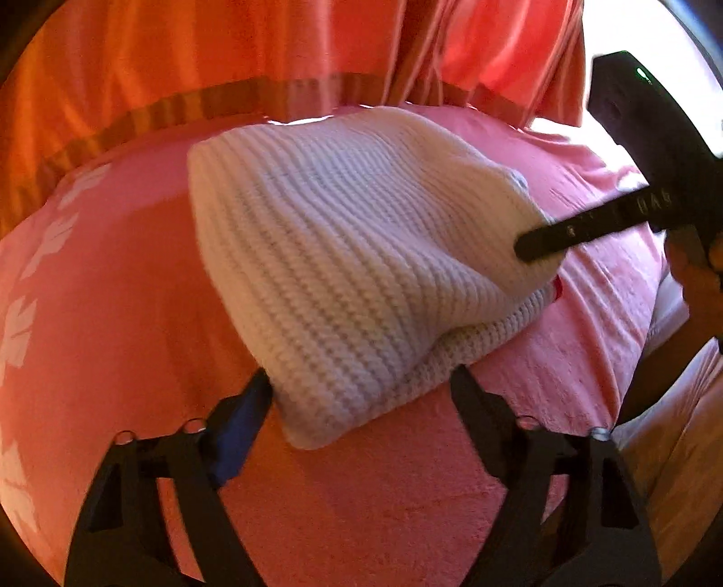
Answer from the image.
The spot at (365, 443) closer than the spot at (491, 456)?
(A) No
(B) Yes
(A) No
the camera and the spot at (468, 458) less than 10 inches apart?
(A) Yes
(B) No
(A) Yes
which one is more distant the spot at (466, 116) or the spot at (219, 131)
(A) the spot at (219, 131)
(B) the spot at (466, 116)
(B) the spot at (466, 116)
